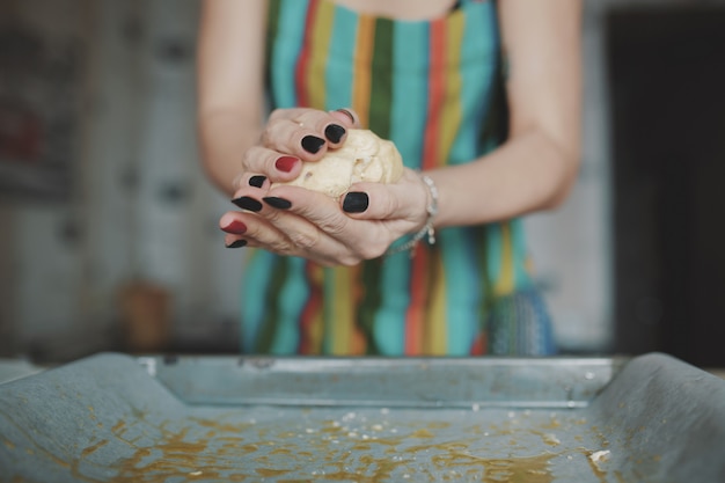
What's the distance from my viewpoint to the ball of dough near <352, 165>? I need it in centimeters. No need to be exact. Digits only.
77
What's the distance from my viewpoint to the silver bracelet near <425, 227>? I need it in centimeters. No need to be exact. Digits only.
79
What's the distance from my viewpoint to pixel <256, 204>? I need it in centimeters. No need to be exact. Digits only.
71
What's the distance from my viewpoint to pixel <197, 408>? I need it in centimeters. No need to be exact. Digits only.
84
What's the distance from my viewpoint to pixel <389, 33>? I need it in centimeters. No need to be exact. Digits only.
98
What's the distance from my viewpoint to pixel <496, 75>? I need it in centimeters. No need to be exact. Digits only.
98
